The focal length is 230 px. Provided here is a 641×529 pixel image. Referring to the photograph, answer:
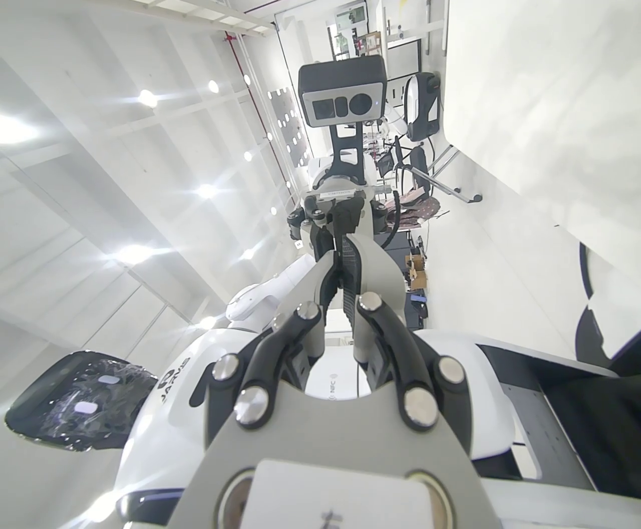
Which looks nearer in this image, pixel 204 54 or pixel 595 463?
pixel 595 463

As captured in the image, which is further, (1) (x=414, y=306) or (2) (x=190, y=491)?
(1) (x=414, y=306)

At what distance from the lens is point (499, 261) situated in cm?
165.9

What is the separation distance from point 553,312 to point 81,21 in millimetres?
6522

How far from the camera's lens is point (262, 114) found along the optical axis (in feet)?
20.641

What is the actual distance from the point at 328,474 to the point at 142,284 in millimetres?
5077

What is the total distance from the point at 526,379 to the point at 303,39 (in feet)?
23.884

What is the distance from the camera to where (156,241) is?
13.164 ft

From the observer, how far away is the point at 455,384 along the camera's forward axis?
0.214ft

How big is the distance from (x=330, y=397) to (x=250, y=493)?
0.341 m

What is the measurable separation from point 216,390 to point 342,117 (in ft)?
0.657

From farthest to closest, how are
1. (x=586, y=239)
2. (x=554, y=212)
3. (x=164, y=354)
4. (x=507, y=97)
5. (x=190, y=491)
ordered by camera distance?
(x=164, y=354), (x=507, y=97), (x=554, y=212), (x=586, y=239), (x=190, y=491)

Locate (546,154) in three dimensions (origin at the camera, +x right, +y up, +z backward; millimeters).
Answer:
(230, 104, -249)

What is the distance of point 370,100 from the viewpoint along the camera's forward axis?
0.178 m

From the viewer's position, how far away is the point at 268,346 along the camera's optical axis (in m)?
0.074

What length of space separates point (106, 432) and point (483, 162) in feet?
2.850

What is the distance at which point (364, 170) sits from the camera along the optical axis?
26.7cm

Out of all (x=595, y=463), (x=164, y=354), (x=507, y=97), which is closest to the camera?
(x=507, y=97)

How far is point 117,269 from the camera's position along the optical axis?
3532 millimetres

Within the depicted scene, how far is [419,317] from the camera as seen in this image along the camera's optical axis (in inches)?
177.66

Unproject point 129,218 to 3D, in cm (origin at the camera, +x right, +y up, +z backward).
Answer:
(-347.0, 48.3, -368.5)

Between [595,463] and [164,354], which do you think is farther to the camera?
[164,354]

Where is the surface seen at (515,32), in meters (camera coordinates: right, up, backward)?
(0.213, 0.261, -0.270)
